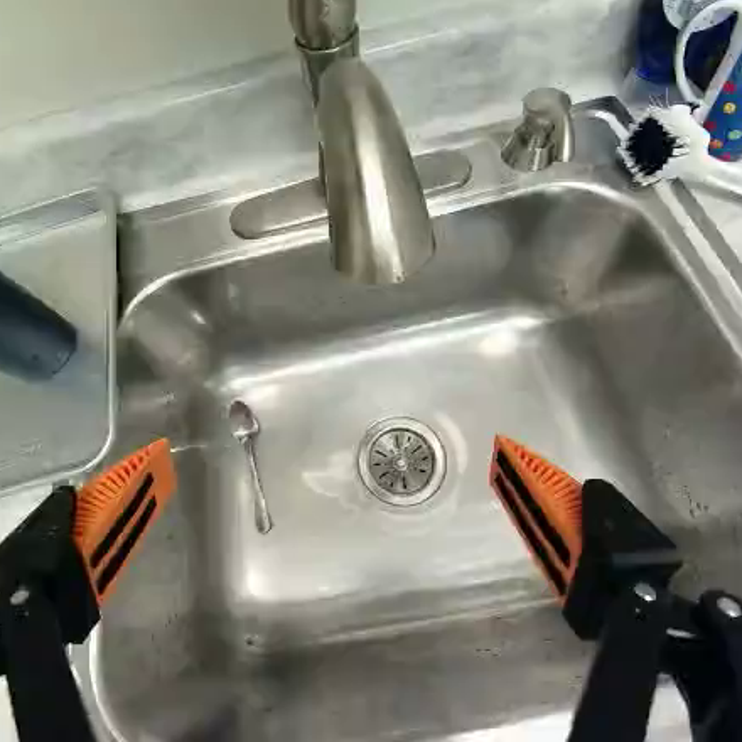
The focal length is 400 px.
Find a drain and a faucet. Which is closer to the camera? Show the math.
Drain: at (400, 456), depth: about 53.0 cm
Faucet: at (376, 209), depth: about 18.1 cm
Comparison: 18.1 < 53.0
Answer: faucet
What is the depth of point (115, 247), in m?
0.43
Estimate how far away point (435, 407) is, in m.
0.55
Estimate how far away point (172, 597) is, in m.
0.39
